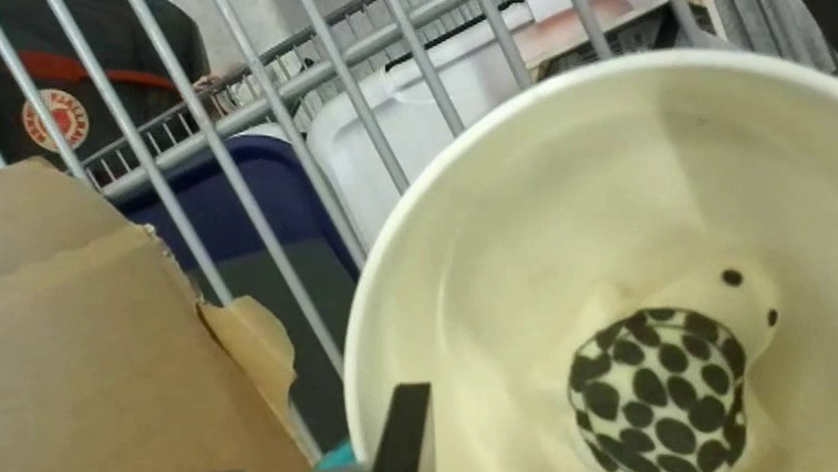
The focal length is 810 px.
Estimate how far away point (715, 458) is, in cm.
20.6
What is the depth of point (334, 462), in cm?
18.7
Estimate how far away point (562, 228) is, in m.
0.189
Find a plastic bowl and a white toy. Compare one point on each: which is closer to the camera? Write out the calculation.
Plastic bowl: at (516, 206), depth ≈ 18.1 cm
White toy: at (662, 404), depth ≈ 20.3 cm
Comparison: 18.1 < 20.3
Closer: plastic bowl
